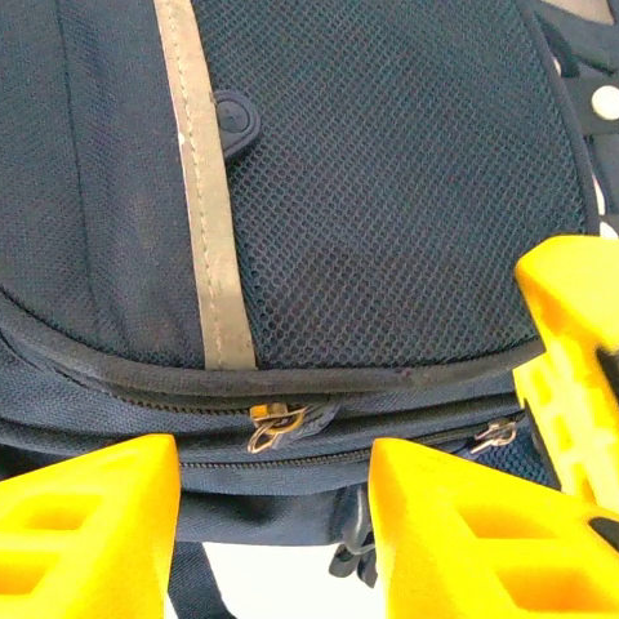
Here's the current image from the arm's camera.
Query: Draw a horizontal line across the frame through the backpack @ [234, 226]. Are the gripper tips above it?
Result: No
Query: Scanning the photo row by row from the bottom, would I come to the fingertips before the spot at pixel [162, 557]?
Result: No
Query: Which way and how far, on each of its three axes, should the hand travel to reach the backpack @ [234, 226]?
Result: Left by 1.0 centimeters, up by 3.2 centimeters, forward by 4.1 centimeters
